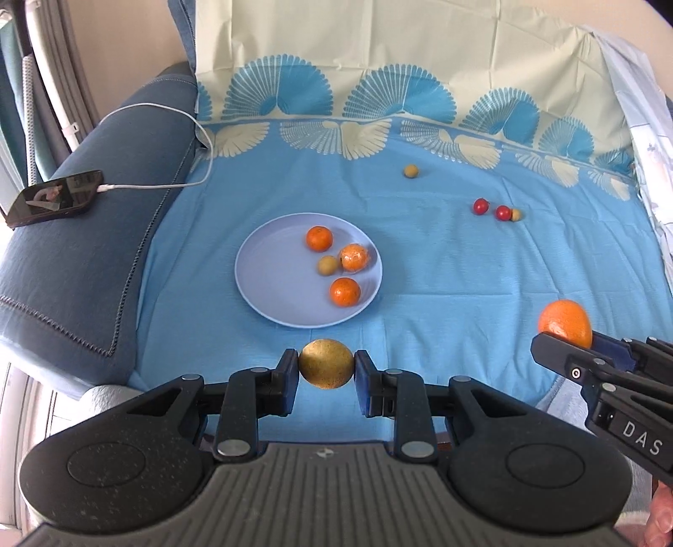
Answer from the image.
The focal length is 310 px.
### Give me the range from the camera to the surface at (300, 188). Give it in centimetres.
I'd say 54.5 centimetres.

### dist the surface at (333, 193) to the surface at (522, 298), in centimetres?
I'd say 36.5 centimetres.

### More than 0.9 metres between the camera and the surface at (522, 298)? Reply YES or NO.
NO

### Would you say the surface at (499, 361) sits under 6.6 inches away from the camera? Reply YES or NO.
NO

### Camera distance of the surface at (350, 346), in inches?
Estimated at 14.8 inches.

